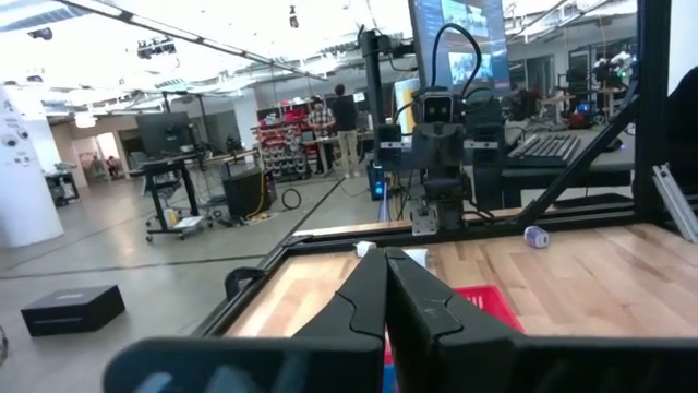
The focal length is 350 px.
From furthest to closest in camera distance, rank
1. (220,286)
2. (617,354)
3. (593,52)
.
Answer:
(593,52)
(220,286)
(617,354)

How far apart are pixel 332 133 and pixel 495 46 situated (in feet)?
13.368

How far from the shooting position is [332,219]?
12.415 ft

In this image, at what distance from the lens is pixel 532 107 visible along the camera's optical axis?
466.2 centimetres

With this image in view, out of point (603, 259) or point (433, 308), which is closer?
point (433, 308)

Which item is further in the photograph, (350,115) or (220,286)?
(350,115)

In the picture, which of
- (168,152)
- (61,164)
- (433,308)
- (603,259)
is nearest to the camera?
(433,308)

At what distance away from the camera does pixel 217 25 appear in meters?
4.494

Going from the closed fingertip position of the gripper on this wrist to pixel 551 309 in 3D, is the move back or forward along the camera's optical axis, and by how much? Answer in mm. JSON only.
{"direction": "forward", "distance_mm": 346}

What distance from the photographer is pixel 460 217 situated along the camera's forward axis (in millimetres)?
728

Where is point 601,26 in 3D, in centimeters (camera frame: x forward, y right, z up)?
(446.1, 318.6, 221.0)

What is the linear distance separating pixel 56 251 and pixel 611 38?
24.323ft

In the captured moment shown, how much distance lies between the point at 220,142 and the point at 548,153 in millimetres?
5059

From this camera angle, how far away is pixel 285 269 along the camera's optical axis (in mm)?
727

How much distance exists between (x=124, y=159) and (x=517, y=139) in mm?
5886

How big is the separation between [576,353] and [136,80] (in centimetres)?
612.0

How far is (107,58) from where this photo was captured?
189.98 inches

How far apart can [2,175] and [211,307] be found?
12.141ft

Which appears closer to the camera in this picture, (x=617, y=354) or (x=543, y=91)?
(x=617, y=354)

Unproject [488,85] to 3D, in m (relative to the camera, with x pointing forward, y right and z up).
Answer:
(1.325, 0.512, 0.430)

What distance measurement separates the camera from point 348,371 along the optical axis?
35 millimetres

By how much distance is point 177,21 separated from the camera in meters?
4.007

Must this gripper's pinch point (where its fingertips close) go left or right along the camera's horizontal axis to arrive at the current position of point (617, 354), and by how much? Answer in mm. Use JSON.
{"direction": "right", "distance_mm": 17}

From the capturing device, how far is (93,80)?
4864mm

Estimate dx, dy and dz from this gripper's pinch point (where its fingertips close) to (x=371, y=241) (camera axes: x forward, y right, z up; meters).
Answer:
(0.655, 0.031, -0.072)

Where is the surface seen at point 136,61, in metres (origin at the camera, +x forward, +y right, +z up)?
(4.925, -3.034, 1.944)

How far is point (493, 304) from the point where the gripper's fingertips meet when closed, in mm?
365
